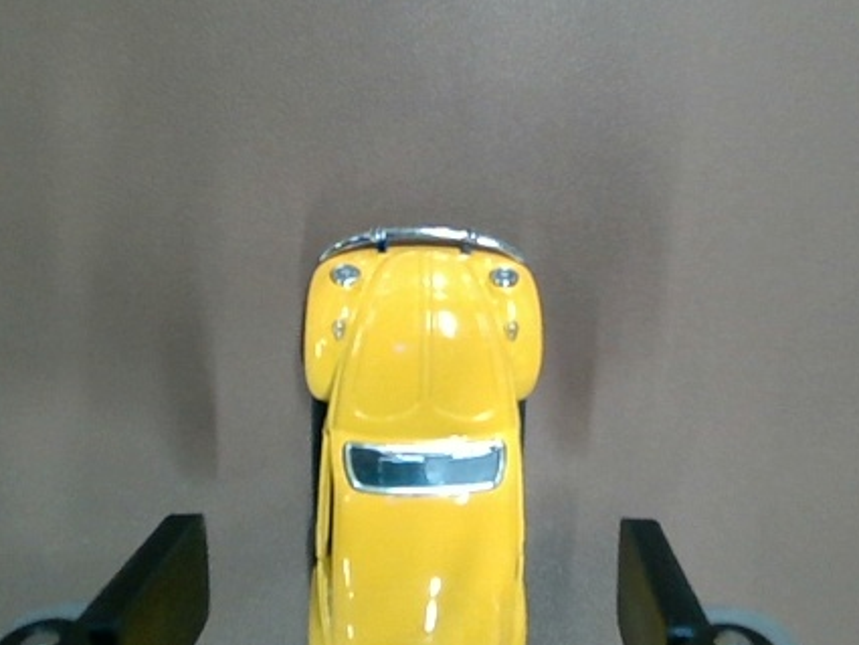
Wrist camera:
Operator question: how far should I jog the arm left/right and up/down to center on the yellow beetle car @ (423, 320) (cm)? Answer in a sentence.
Correction is 0.2 cm right and 5.0 cm up.
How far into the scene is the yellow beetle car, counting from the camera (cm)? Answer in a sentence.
That's 14.4 cm.
